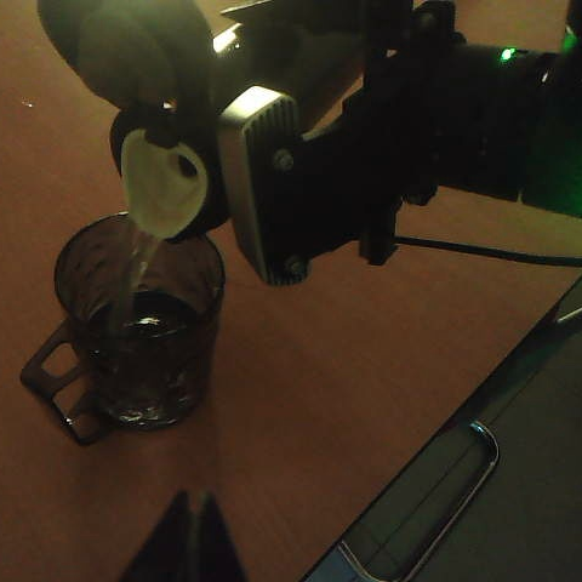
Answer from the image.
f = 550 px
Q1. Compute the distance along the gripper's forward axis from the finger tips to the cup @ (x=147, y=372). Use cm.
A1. 14.3 cm.

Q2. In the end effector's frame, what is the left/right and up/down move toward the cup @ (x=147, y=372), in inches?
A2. 1.5 in left, 3.1 in down.

